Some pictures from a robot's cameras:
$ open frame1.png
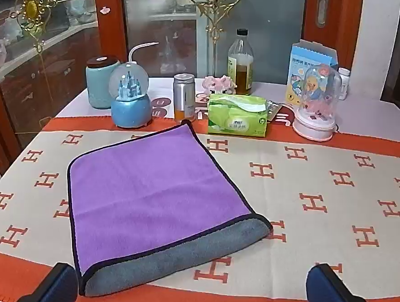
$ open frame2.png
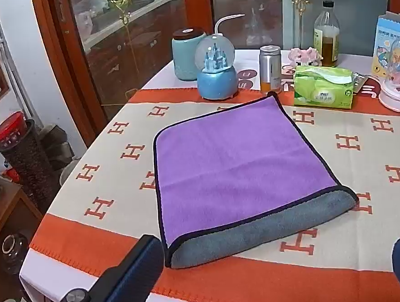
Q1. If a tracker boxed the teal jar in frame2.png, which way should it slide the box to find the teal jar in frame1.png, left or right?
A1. left

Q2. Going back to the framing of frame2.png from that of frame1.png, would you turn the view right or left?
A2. left

